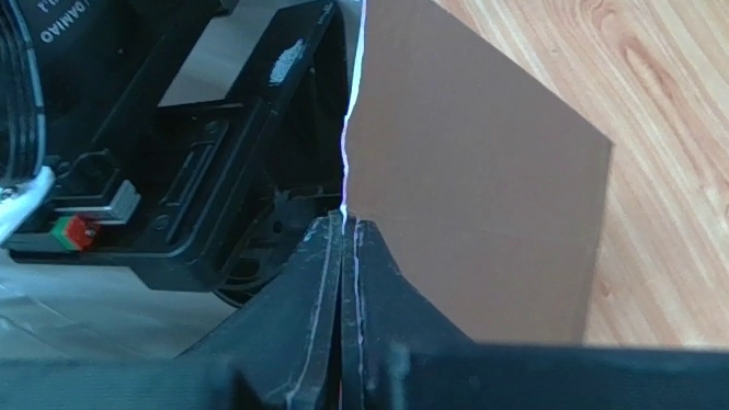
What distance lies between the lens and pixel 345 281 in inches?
4.27

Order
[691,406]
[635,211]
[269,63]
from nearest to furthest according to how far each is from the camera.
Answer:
1. [691,406]
2. [269,63]
3. [635,211]

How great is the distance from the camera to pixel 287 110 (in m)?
0.205

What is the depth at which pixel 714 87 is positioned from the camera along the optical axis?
480 mm

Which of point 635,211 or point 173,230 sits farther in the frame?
point 635,211

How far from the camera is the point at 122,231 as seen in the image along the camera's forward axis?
0.537 ft

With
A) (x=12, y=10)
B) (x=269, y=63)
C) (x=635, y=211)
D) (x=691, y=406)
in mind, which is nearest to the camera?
(x=691, y=406)

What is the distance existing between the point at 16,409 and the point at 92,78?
153mm

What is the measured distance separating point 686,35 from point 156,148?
42.8cm

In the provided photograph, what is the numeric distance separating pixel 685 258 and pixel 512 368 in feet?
1.538

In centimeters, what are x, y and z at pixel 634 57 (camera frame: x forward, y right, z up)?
(48.7, 18.6, 10.2)

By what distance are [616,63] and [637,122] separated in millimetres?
44

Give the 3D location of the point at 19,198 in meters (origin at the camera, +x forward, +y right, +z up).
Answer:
(0.159, -0.079, 0.001)

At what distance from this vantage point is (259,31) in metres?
0.228

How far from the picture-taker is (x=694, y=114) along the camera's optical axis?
478 millimetres

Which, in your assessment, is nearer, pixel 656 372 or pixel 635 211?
pixel 656 372

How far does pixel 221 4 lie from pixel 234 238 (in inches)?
2.94

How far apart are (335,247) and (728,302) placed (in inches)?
15.92

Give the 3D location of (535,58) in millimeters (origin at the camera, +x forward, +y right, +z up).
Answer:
(490, 119, 102)

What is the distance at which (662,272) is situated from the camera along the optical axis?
45.9cm

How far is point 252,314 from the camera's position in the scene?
0.314ft

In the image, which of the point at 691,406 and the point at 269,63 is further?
the point at 269,63

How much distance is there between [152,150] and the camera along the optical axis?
179 mm
